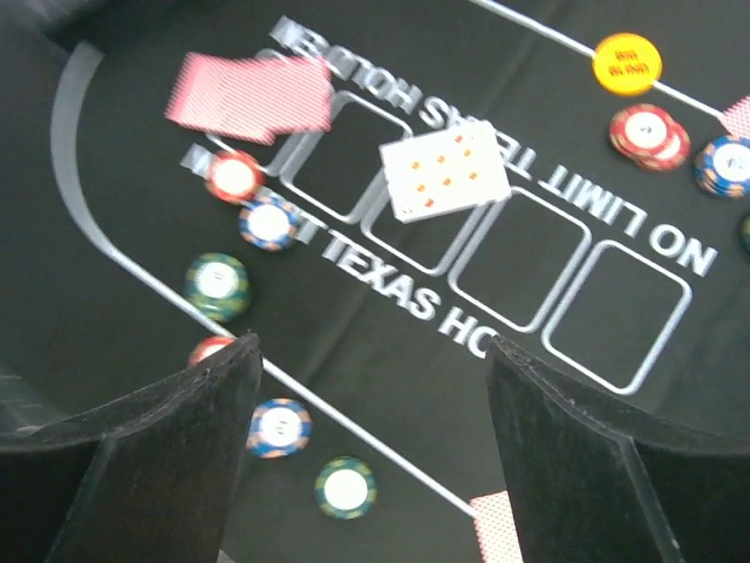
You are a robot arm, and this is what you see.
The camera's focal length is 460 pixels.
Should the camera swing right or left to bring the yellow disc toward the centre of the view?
right
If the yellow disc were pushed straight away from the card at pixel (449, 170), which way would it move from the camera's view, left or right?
right
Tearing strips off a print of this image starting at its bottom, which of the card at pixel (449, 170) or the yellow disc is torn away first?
the card
